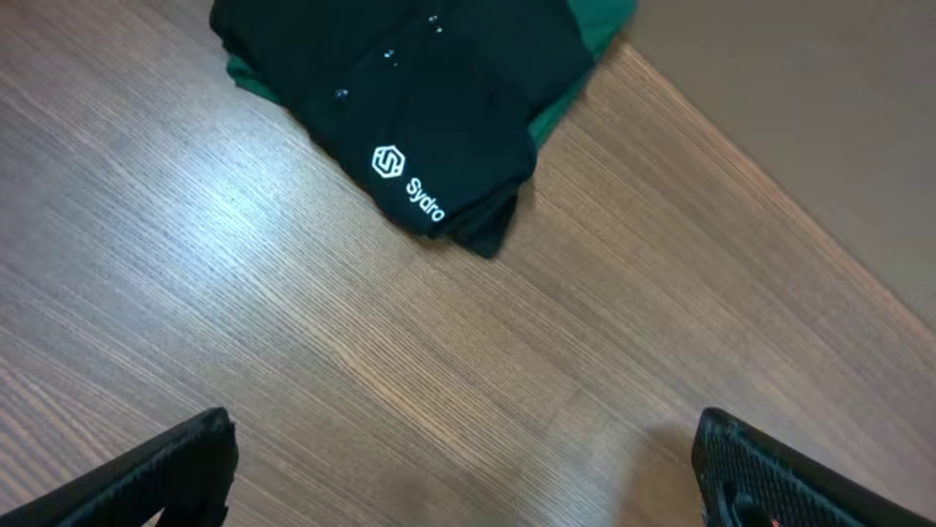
the white logo at (388, 161) sideways distance from gripper (cm; use signs: + is right) ... -5.7
the cloth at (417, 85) sideways distance from gripper (cm; count right as positive) ... -3.7
forward gap from the fingertips along the tool axis to the cloth (cm) ... 28.0
TCP to the white logo at (388, 161) along tool axis (cm) ... 25.4
Image-frame vertical shift to point the gripper at the cloth ... up
